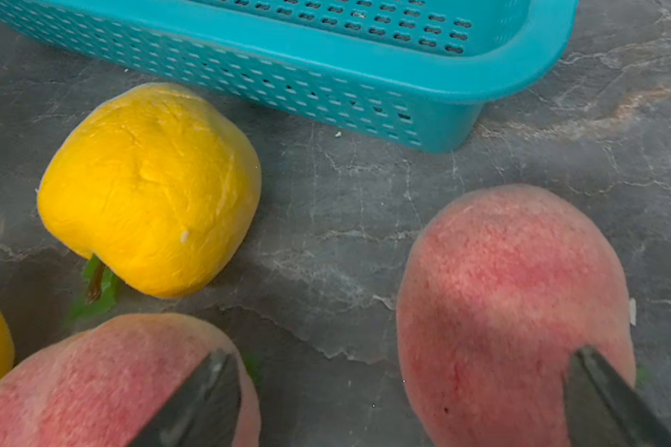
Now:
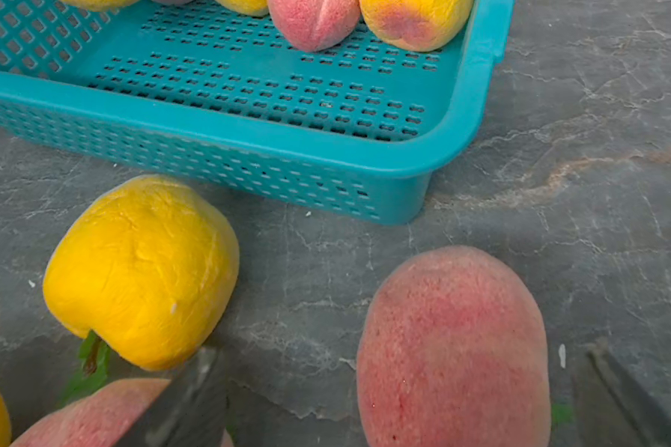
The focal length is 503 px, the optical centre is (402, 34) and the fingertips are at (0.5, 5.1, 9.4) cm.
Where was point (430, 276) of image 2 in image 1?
[492, 222]
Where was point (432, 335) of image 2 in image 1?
[496, 295]
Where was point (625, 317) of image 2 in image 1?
out of view
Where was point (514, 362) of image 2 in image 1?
[599, 334]
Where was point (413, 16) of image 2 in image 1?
out of view
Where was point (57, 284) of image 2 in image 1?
[50, 203]
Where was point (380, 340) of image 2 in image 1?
[429, 293]
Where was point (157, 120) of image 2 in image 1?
[171, 21]
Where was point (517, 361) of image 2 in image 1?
[602, 332]
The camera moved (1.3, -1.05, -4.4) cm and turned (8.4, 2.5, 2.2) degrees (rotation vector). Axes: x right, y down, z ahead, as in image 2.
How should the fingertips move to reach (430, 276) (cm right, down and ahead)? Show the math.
Same point in image 1: (492, 222)
Lens distortion: small
Corrected for the turn = (492, 222) rotated by (-8.4, -2.5, -2.2) degrees = (484, 306)
Parallax in x = 484 − 430 = 54 px
Pixels from centre = 484 − 402 = 82 px
Depth = (focal length × move right − pixels from centre × move ahead) ÷ parallax = (503 × 1.3 − 82 × (-4.4)) ÷ 54 = (653.9 − (-360.8)) ÷ 54 = 1014.7 ÷ 54 = 18.8 cm
Right of the camera ≈ 1.0 cm
Down from the camera ≈ 8.5 cm
Offset = (right, down, depth) − fingertips = (1.0, 8.5, 18.8) − (0.5, 5.1, 9.4) = (0.5, 3.4, 9.4) cm
Between the fingers? no
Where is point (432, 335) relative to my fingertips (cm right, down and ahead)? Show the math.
Same point in image 1: (496, 295)
Lens distortion: small
Corrected for the turn = (496, 295) rotated by (-8.4, -2.5, -2.2) degrees = (493, 391)
Parallax in x = 493 − 432 = 61 px
Pixels from centre = 493 − 402 = 91 px
Depth = (focal length × move right − pixels from centre × move ahead) ÷ parallax = (503 × 1.3 − 91 × (-4.4)) ÷ 61 = (653.9 − (-400.4)) ÷ 61 = 1054.3 ÷ 61 = 17.3 cm
Right of the camera ≈ 1.0 cm
Down from the camera ≈ 9.7 cm
Offset = (right, down, depth) − fingertips = (1.0, 9.7, 17.3) − (0.5, 5.1, 9.4) = (0.5, 4.6, 7.9) cm
Between the fingers? no
